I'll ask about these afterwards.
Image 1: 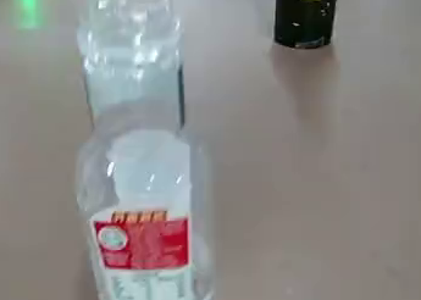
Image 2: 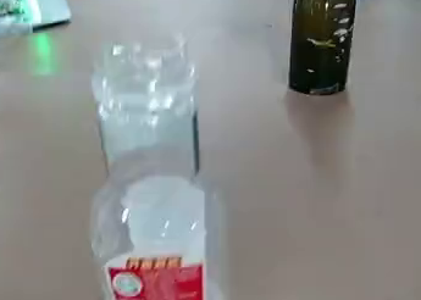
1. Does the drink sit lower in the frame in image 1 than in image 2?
no
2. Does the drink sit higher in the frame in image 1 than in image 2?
yes
